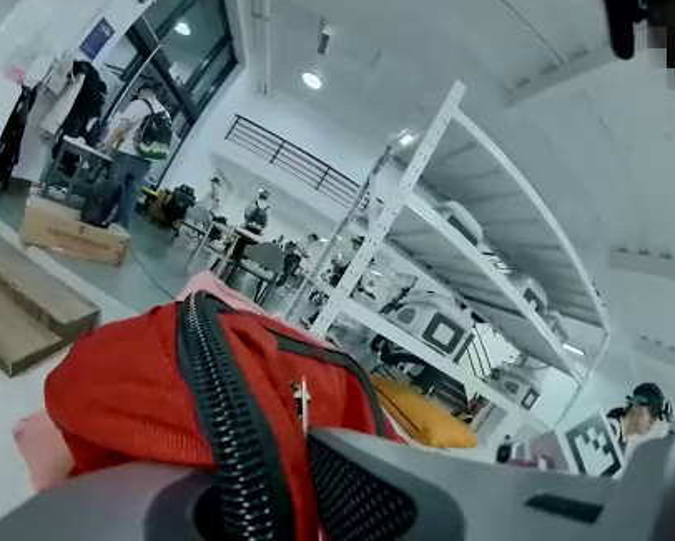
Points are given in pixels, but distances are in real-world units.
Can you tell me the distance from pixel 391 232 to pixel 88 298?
6.126ft

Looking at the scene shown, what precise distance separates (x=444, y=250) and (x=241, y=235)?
7.524ft

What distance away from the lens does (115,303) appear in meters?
1.151

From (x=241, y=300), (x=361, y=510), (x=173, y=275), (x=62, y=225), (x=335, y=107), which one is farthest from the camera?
(x=335, y=107)

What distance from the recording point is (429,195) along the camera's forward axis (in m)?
1.544

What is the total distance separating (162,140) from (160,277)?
1.343 meters

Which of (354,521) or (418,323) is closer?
(354,521)

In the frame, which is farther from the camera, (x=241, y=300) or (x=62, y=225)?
(x=62, y=225)

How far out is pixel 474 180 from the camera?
119.4cm

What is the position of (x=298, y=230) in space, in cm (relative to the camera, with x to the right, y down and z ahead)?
(-93.7, -99.0, 606.8)

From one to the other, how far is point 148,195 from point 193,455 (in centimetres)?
536.2

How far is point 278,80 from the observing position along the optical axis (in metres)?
5.539

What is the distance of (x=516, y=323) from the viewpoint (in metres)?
1.322

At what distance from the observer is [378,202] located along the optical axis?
107.4 cm

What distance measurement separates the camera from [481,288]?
1.261 meters

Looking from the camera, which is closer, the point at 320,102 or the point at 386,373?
the point at 386,373

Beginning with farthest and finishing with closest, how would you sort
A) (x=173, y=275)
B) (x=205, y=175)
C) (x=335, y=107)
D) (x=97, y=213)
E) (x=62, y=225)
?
1. (x=335, y=107)
2. (x=205, y=175)
3. (x=173, y=275)
4. (x=97, y=213)
5. (x=62, y=225)

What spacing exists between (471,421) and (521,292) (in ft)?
4.655

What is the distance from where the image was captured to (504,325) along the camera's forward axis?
154.3 cm

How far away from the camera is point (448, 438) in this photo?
92.0cm

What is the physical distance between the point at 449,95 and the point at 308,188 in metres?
5.609

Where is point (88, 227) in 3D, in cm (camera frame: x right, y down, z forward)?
(-173.4, -37.2, 125.8)

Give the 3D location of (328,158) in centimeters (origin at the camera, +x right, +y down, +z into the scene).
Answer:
(-17.5, -285.5, 624.4)
